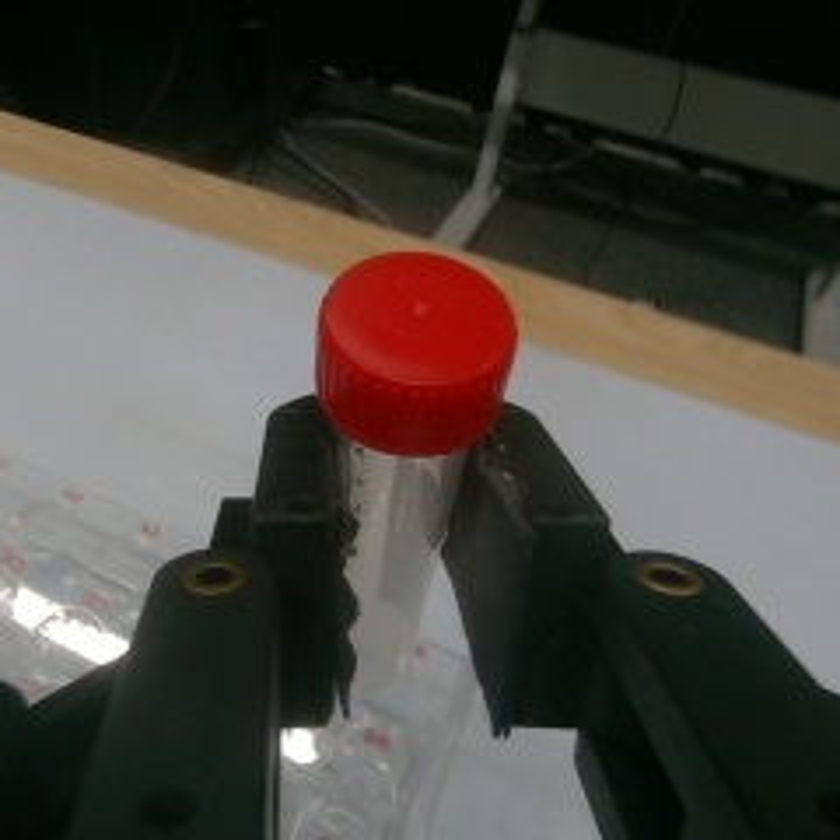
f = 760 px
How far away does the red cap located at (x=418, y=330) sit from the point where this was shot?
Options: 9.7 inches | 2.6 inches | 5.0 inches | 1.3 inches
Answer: 2.6 inches
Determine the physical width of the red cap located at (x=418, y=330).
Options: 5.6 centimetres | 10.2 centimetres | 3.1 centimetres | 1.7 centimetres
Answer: 1.7 centimetres
